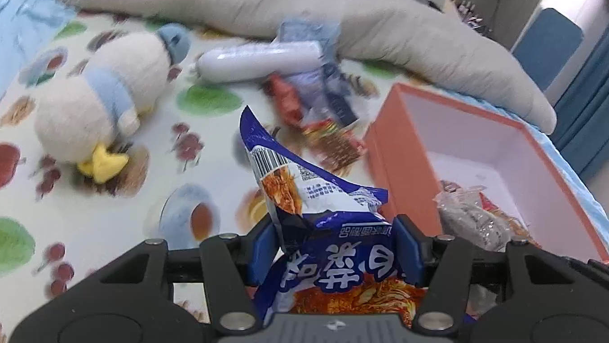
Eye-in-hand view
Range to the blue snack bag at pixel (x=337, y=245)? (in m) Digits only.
0.132
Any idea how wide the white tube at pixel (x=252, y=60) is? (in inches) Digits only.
2.4
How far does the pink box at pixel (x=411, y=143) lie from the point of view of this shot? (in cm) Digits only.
42.1
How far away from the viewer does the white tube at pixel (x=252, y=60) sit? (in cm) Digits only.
53.4
